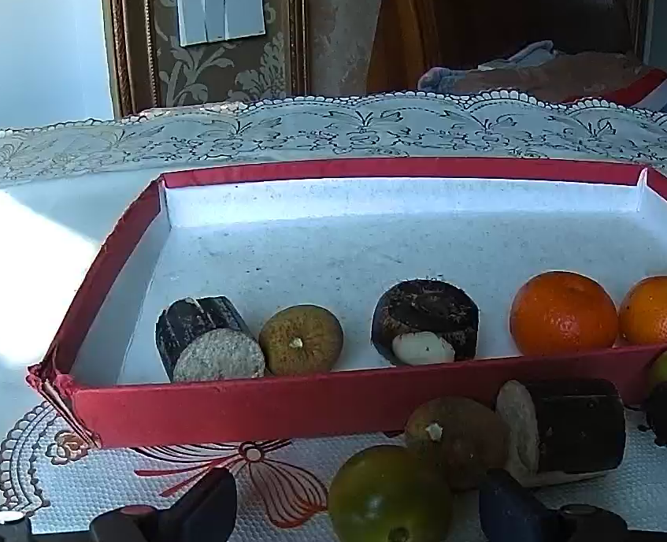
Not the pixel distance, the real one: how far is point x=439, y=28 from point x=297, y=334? 118.1 centimetres
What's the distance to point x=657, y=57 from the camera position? 306.8 centimetres
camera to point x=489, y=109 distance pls 60.1 centimetres
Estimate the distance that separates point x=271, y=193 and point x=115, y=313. 13.0 centimetres
